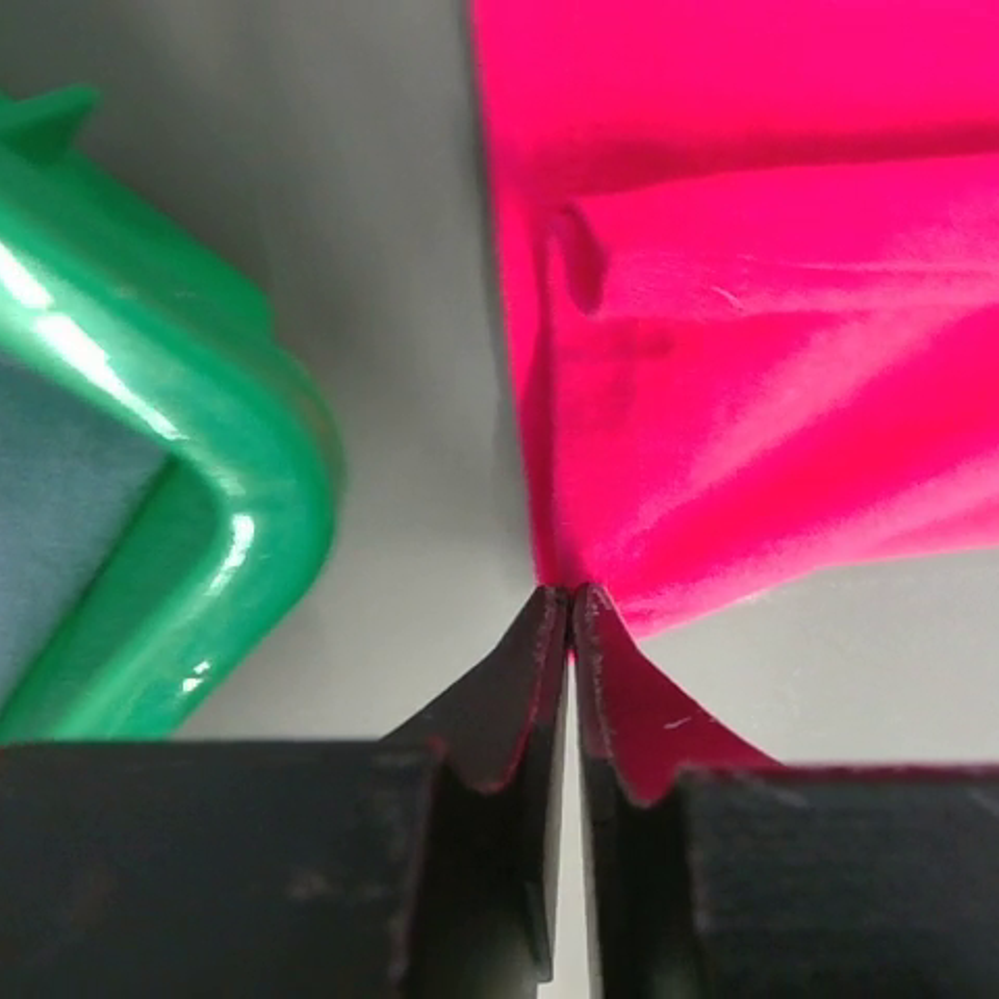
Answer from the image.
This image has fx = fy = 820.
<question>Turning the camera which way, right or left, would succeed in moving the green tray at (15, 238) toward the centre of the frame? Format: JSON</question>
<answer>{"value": "left"}</answer>
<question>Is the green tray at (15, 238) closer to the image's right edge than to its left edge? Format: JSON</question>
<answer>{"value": "no"}</answer>
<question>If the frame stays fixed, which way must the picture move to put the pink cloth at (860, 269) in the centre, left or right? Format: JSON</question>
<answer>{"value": "left"}</answer>
